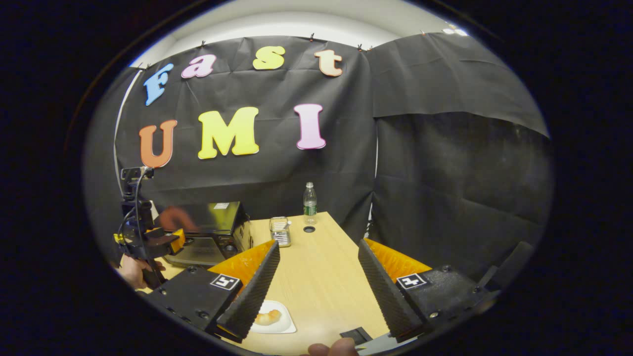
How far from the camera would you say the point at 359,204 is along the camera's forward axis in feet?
3.569

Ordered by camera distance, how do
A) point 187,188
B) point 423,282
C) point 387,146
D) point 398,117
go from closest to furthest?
1. point 423,282
2. point 187,188
3. point 398,117
4. point 387,146

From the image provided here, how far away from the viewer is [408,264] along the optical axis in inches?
3.32

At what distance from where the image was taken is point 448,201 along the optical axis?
22.51 inches

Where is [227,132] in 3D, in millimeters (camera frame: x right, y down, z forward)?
(-499, -306, 745)

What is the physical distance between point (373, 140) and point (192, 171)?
1.171 meters

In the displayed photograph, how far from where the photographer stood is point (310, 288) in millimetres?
355

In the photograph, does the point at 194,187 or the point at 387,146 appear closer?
the point at 194,187

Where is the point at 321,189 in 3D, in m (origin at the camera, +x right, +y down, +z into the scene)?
(0.022, 0.052, 0.973)

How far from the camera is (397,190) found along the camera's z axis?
2.937 ft

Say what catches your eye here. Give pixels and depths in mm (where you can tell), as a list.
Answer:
- white plate [287,326]
- table [316,277]: 402 mm

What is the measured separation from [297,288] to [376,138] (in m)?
1.085

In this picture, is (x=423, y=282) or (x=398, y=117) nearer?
(x=423, y=282)

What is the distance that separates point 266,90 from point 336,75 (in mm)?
517

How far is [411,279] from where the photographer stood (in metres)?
0.062

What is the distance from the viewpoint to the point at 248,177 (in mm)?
824

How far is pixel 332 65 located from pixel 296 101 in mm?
485

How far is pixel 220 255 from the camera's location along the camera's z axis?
1.120 ft
